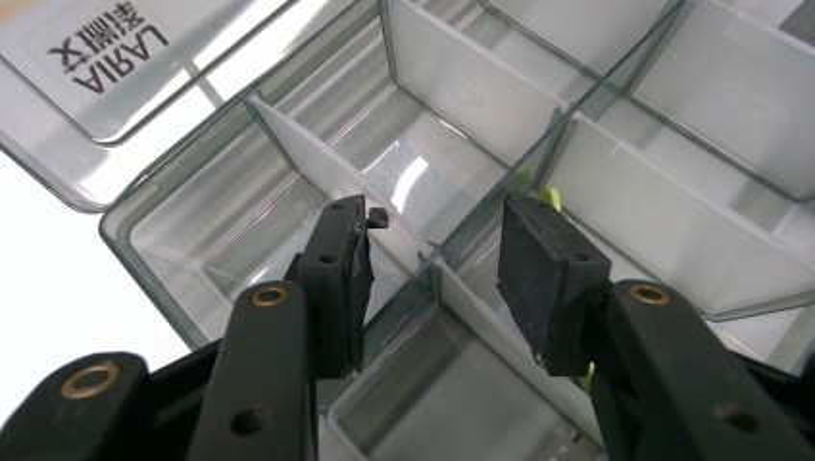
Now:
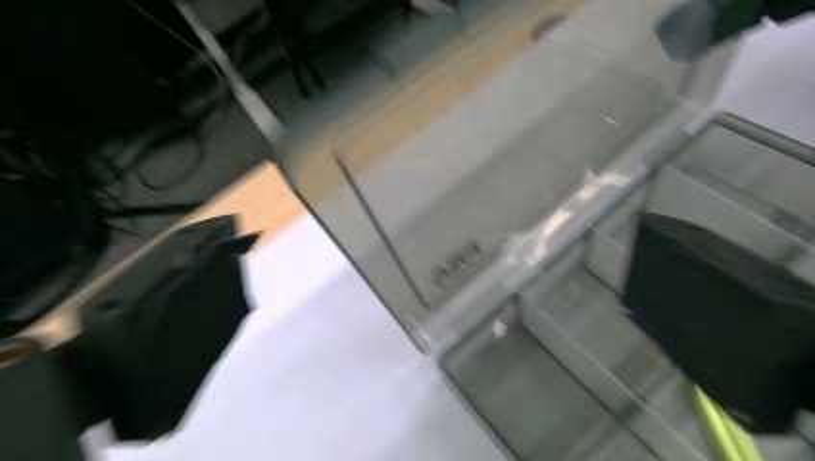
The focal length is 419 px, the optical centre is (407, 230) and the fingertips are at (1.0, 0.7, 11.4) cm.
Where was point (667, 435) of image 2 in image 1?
[467, 300]
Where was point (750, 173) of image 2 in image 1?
out of view
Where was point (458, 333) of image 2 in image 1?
[149, 176]
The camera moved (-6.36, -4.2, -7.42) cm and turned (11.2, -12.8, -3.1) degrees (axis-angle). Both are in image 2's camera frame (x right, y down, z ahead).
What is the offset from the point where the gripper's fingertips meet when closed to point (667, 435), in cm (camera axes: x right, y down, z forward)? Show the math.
Match in image 1: (467, 300)
Lens distortion: small
Without the rotation = (467, 300) rotated by (-11.2, 12.8, 3.1) degrees = (567, 402)
Disparity in x = 567 - 667 = -100 px
Pixels from centre = 567 - 407 = 160 px
Depth = (focal length · move right - pixels from centre · move ahead) / disparity = (419 · (-6.36) - 160 · (-7.42)) / (-100) = (-2664.84 - (-1187.2)) / (-100) = -1477.64 / (-100) = 14.8 cm
Right of the camera = (x - centre x) · depth / focal length = (667 - 407) · 14.8 / 419 = 9.2 cm
Down from the camera = (y - centre y) · depth / focal length = (435 - 230) · 14.8 / 419 = 7.2 cm
From the fingertips = (right, down, depth) - fingertips = (9.2, 7.2, 14.8) - (1.0, 0.7, 11.4) = (8.2, 6.5, 3.4) cm
Is that point where the fingertips would close? no
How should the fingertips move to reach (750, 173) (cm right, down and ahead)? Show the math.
Match in image 1: out of view, so can't triangulate
Estimated depth ≈ 22.0 cm
Right of the camera ≈ 18.2 cm
Down from the camera ≈ -3.0 cm
From the fingertips = (right, down, depth) - fingertips = (18.2, -3.0, 22.0) - (1.0, 0.7, 11.4) = (17.2, -3.7, 10.6) cm
Is that point where the fingertips would close? no
